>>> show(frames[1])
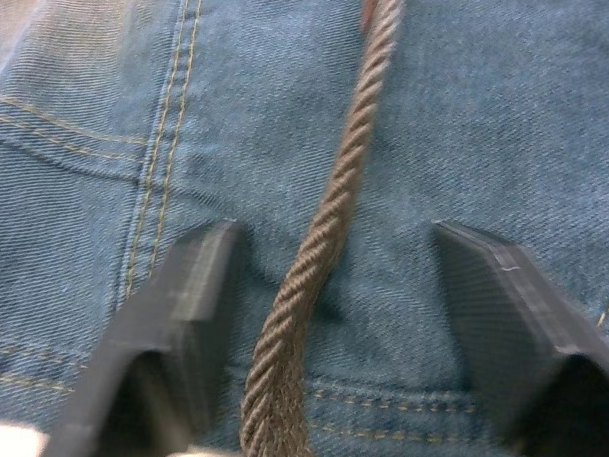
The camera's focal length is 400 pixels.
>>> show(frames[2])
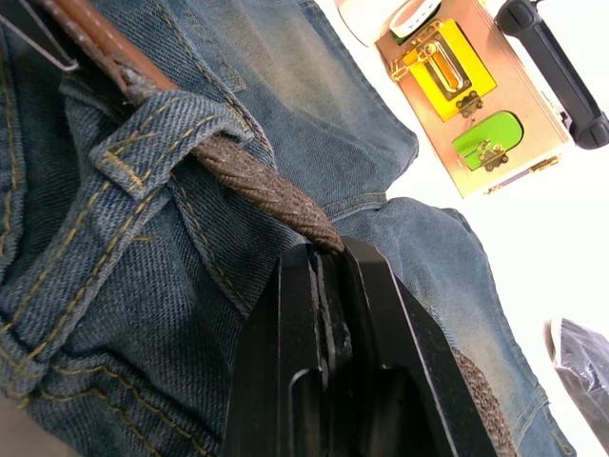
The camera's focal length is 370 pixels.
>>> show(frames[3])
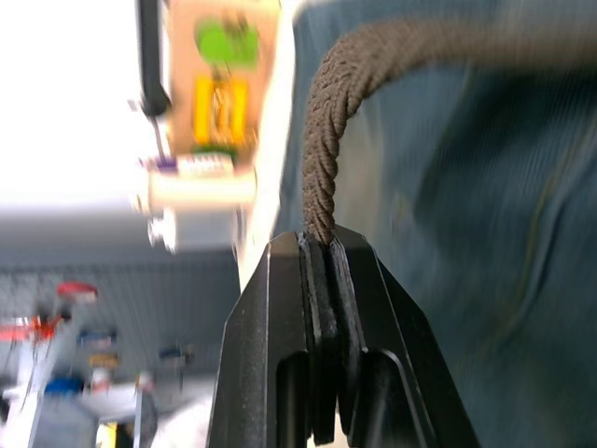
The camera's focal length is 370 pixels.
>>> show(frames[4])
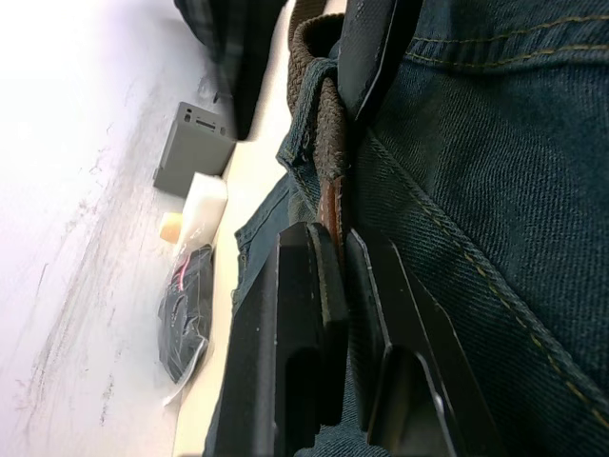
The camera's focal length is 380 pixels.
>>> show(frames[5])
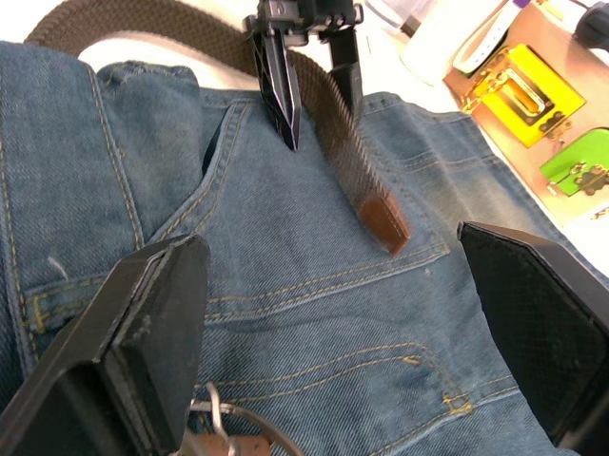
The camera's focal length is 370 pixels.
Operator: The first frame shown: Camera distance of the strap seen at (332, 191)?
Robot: 9.5 centimeters
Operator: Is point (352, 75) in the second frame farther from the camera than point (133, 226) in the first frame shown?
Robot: yes
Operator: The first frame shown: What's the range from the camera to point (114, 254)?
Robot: 10.1 centimeters
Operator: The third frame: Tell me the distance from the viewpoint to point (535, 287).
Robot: 10.5 centimeters
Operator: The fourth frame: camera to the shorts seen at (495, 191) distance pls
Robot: 9.4 centimeters
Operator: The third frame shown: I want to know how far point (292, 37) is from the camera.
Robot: 37.2 centimeters
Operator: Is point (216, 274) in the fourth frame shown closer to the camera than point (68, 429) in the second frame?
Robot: no
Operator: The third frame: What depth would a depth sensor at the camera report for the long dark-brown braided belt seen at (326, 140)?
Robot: 7.6 centimeters
